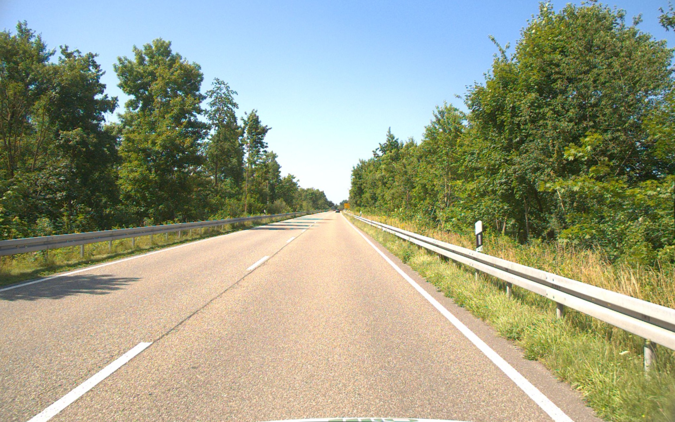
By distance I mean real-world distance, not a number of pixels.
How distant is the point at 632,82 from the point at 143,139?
107ft

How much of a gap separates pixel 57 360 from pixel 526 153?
1700cm

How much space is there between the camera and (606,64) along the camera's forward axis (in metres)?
18.5

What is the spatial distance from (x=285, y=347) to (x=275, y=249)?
48.9 feet

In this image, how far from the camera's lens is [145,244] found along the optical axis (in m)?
21.2

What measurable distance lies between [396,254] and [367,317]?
11294 millimetres

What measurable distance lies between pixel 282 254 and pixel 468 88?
1129 cm

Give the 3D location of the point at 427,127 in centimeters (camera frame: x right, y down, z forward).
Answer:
(493, -444, 3319)

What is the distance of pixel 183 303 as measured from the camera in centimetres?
907

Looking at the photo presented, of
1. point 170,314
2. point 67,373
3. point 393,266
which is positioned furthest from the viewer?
point 393,266

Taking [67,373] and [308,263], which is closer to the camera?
[67,373]

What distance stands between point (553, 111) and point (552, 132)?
1.75 metres

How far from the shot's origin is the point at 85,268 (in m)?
13.9

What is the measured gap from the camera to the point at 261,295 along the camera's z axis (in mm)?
10000

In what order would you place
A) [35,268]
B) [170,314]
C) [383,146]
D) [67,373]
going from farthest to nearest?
1. [383,146]
2. [35,268]
3. [170,314]
4. [67,373]

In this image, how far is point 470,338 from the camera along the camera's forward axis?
6.92m

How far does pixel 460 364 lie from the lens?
570 centimetres

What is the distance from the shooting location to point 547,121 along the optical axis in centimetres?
1943

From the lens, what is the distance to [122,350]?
6111 millimetres

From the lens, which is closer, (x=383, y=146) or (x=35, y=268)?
(x=35, y=268)

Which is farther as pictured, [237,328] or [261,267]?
[261,267]

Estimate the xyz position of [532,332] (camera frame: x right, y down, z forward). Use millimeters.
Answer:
(2135, 1332, 6381)

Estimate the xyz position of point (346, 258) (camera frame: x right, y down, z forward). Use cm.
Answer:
(12, 150, 1769)
